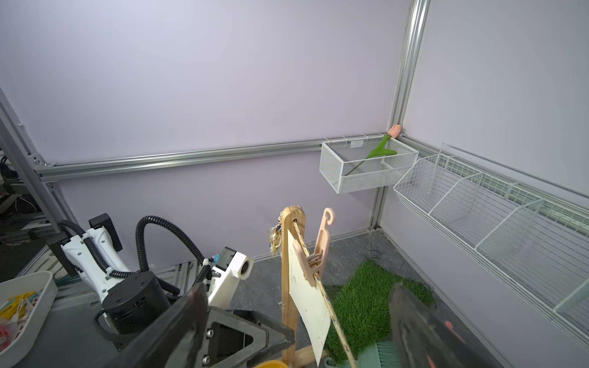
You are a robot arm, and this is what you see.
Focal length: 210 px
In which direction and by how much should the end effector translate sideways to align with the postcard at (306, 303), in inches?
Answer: Right by 0.4 inches
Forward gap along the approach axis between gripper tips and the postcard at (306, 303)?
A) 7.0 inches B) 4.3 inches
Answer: B
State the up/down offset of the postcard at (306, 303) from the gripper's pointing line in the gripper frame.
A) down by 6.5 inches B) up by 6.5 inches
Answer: A
